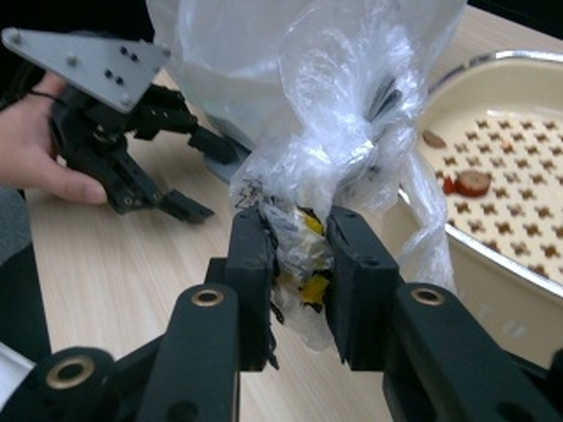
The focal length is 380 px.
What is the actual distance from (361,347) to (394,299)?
14 millimetres

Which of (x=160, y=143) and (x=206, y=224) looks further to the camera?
(x=160, y=143)

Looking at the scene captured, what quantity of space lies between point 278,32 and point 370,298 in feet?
0.602

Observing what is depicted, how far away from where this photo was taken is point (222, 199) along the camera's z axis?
0.334 meters

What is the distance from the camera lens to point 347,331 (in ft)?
0.268

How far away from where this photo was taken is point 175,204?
0.924ft

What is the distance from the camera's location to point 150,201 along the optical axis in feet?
0.900

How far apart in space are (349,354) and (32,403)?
5.9 centimetres

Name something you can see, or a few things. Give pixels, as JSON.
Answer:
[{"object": "small clear plastic bag", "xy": [329, 167]}]

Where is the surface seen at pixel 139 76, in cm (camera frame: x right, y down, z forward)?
(-8.7, -8.2, 22.8)

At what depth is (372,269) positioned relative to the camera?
76mm

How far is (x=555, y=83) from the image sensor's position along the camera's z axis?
0.215m

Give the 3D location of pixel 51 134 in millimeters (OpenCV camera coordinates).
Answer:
(-165, -55, 264)

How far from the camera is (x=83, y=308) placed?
27.2 centimetres

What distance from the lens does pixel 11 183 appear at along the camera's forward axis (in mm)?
267

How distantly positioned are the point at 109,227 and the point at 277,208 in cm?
26.5

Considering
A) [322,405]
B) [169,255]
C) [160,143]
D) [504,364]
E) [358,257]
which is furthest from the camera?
[160,143]
